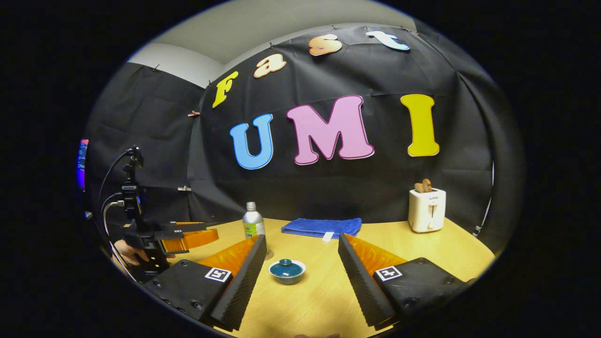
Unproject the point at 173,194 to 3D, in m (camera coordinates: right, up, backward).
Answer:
(-0.963, -0.181, -0.816)

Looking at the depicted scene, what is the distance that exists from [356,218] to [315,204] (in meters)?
0.219

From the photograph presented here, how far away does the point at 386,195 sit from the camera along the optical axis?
22.65 inches

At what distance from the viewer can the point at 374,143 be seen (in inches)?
22.17

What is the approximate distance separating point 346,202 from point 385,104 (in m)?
0.535

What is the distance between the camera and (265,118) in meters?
0.797

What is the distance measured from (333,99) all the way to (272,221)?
819mm

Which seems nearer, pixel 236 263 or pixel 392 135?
pixel 236 263

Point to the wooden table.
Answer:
(436, 249)

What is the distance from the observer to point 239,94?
914 mm

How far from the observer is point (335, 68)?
1.980ft

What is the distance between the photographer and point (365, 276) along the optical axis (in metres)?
0.063

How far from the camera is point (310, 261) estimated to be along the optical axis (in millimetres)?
371

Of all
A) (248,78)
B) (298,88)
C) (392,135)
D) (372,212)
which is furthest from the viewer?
(248,78)

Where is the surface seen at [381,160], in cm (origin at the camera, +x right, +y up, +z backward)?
(33.2, 5.7, -56.0)

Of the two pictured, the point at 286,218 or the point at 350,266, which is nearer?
the point at 350,266

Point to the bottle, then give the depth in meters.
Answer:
(253,222), 0.391 meters

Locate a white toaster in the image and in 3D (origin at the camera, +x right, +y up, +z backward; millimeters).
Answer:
(426, 210), at (402, -136, -346)

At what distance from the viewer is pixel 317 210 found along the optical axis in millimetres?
740

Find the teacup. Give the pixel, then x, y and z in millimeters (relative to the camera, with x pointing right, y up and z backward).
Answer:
(287, 271), at (-29, -227, -244)

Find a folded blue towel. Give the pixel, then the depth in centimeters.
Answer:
(321, 226), 63.8 centimeters

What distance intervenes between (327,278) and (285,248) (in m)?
0.243
